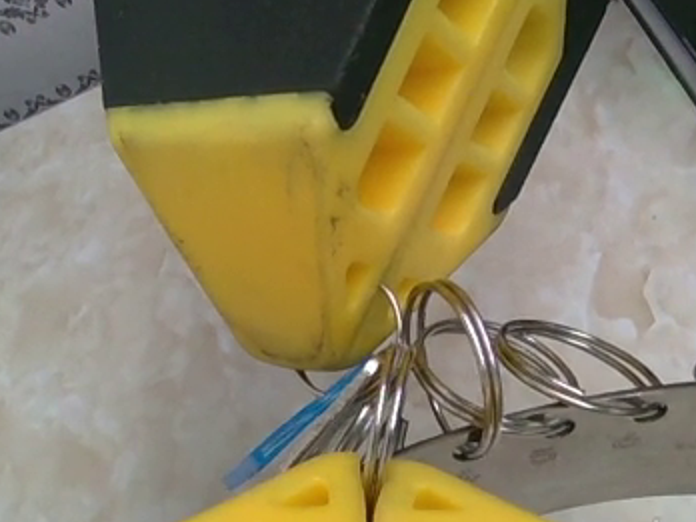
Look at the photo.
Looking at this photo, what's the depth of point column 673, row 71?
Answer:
0.417 m.
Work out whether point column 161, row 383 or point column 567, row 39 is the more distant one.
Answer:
Point column 161, row 383.
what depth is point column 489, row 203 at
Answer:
0.115 m.
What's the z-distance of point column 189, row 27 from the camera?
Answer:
0.093 m.
